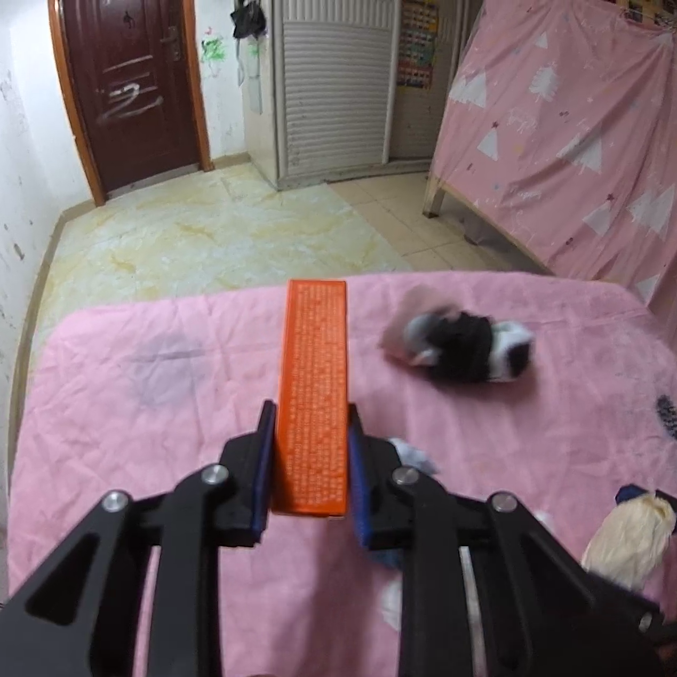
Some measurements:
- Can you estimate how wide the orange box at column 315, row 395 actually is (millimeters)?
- Just about 24 millimeters.
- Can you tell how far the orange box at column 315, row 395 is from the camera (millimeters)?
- 110 millimeters.
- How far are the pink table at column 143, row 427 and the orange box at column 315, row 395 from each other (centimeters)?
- Just about 11.1 centimeters.
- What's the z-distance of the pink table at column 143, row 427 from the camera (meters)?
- Roughly 0.161 meters from the viewpoint.
